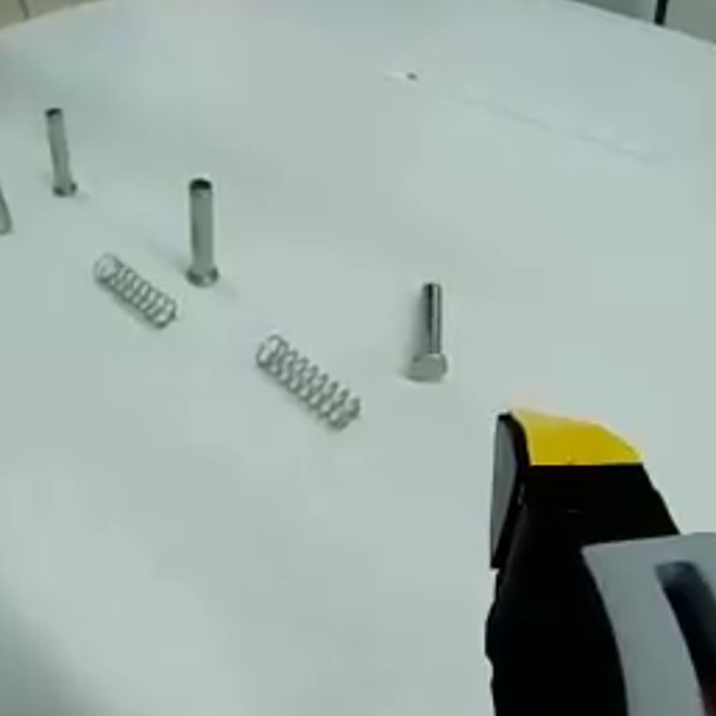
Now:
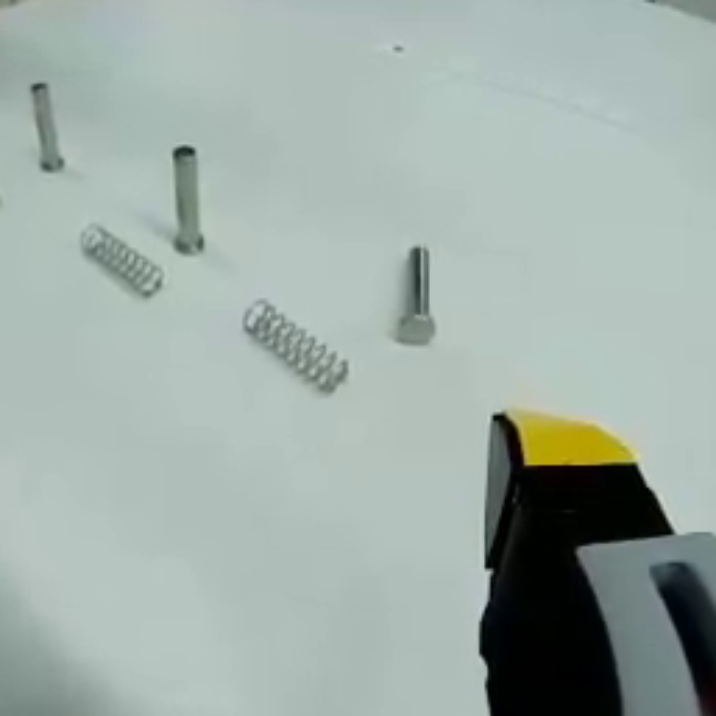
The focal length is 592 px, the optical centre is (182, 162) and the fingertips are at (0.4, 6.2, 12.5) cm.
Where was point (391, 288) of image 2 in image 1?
[404, 323]
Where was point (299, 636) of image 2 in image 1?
[305, 664]
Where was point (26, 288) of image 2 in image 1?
[37, 315]
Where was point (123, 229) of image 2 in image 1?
[137, 260]
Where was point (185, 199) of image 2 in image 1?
[199, 231]
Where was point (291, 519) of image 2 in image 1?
[300, 553]
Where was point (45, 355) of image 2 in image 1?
[57, 383]
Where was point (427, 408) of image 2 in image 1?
[437, 445]
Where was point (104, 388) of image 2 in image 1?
[115, 419]
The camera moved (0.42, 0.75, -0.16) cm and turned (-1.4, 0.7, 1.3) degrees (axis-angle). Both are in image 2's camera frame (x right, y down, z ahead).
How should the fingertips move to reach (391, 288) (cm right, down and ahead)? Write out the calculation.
In image 1: (404, 323)
Lens distortion: too large to triangulate
Estimated depth ~ 27.4 cm
Right of the camera ~ 10.3 cm
Down from the camera ~ 6.2 cm
From the fingertips = (right, down, depth) - fingertips = (10.3, 6.2, 27.4) - (0.4, 6.2, 12.5) = (9.9, 0.0, 14.9) cm
Between the fingers? no
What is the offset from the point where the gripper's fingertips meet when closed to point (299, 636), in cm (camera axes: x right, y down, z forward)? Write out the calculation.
In image 1: (305, 664)
Lens distortion: too large to triangulate
Estimated depth ~ 13.7 cm
Right of the camera ~ 3.6 cm
Down from the camera ~ 14.7 cm
From the fingertips = (right, down, depth) - fingertips = (3.6, 14.7, 13.7) - (0.4, 6.2, 12.5) = (3.2, 8.5, 1.2) cm
Between the fingers? no
